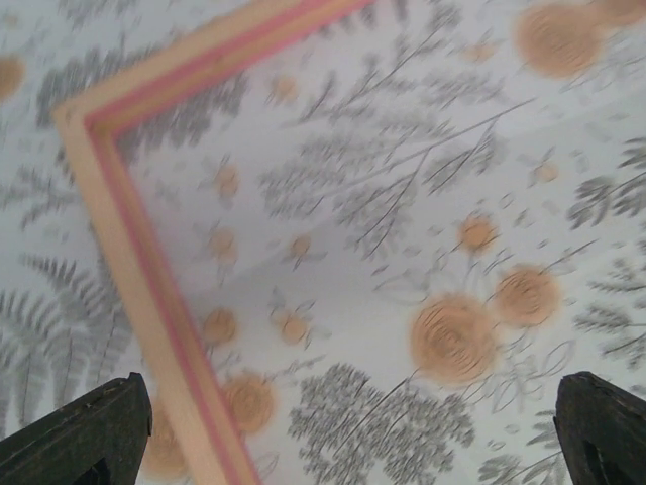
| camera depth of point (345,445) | 20 cm |
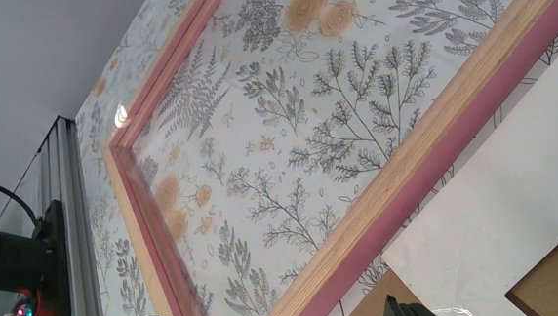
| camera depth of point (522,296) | 15 cm |
